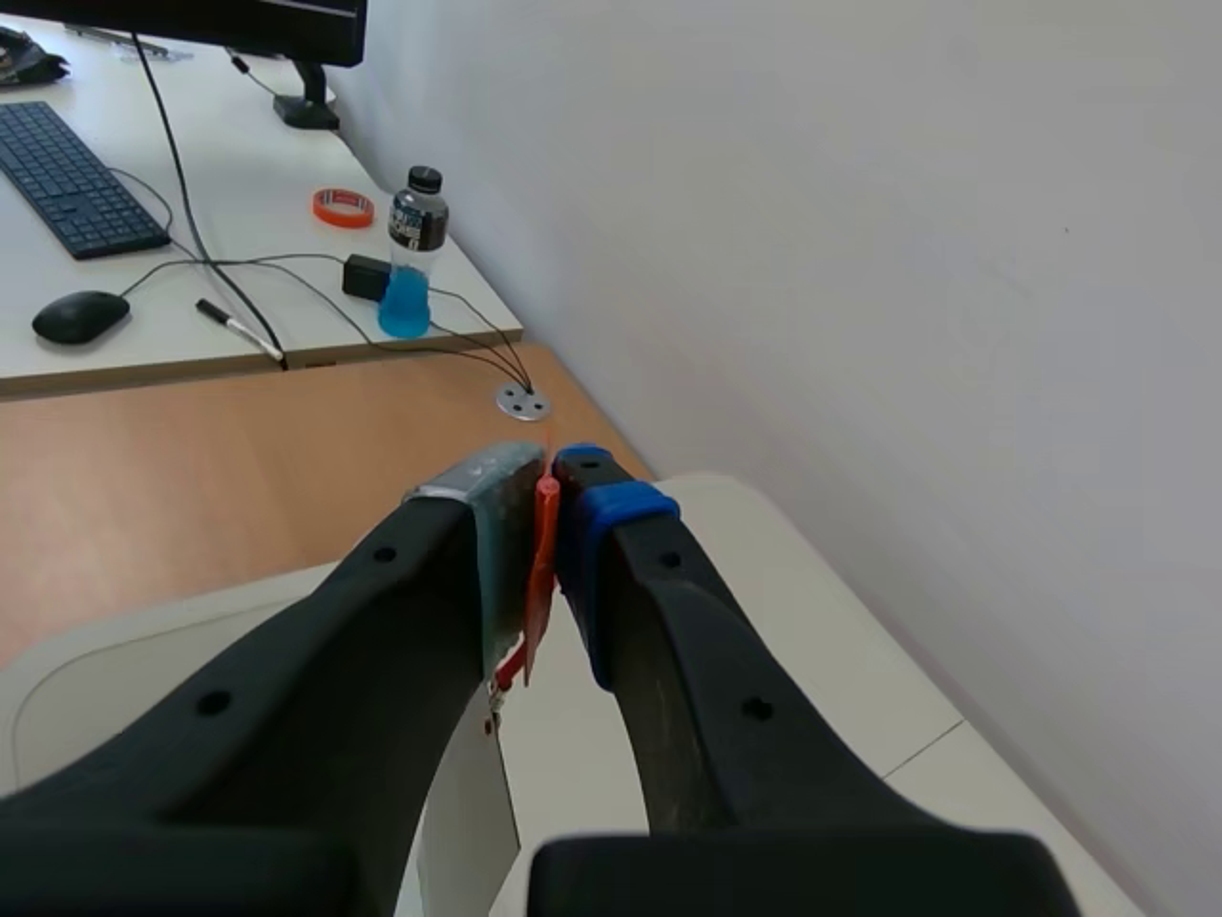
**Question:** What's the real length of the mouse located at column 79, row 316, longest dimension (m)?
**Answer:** around 0.092 m

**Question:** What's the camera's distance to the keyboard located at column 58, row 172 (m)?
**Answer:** around 1.029 m

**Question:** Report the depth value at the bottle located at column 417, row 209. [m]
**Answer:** around 0.905 m

